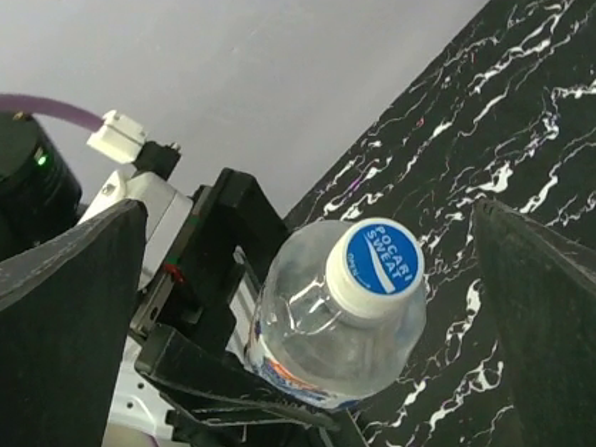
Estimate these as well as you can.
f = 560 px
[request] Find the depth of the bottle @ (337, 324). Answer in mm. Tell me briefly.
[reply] The bottle @ (337, 324) is at a depth of 202 millimeters.
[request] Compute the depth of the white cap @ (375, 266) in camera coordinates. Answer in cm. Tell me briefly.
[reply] The white cap @ (375, 266) appears at a camera distance of 18.4 centimeters.
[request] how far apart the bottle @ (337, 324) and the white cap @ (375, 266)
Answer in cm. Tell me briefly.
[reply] The actual distance between the bottle @ (337, 324) and the white cap @ (375, 266) is close to 3.3 centimeters.
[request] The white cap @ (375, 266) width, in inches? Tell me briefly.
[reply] A grasp on the white cap @ (375, 266) requires a jaw opening of about 1.3 inches.
